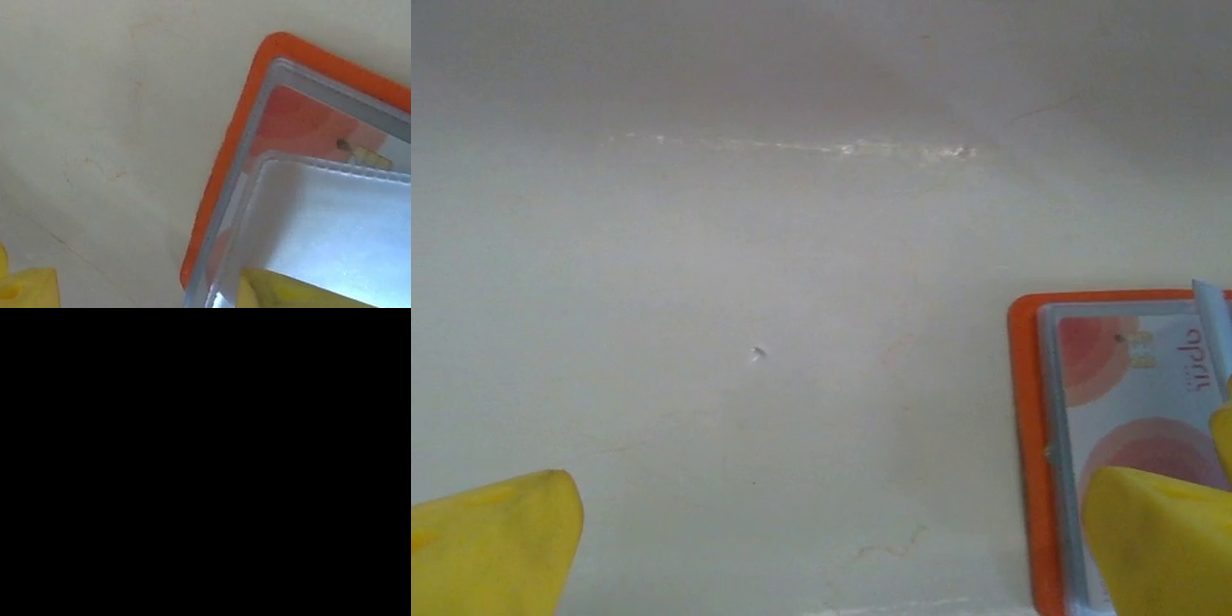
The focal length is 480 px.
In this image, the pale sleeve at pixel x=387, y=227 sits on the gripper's right.
